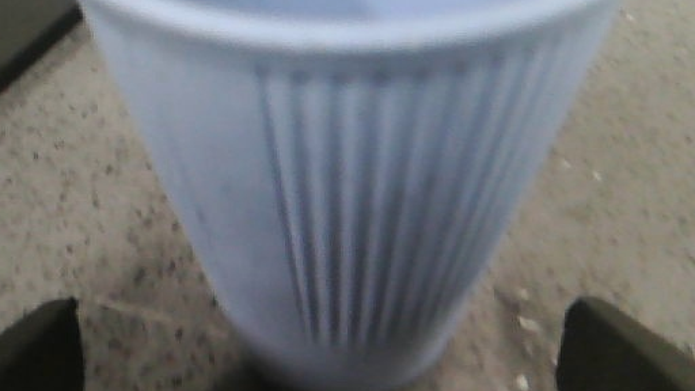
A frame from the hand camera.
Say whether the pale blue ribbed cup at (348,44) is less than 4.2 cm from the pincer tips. no
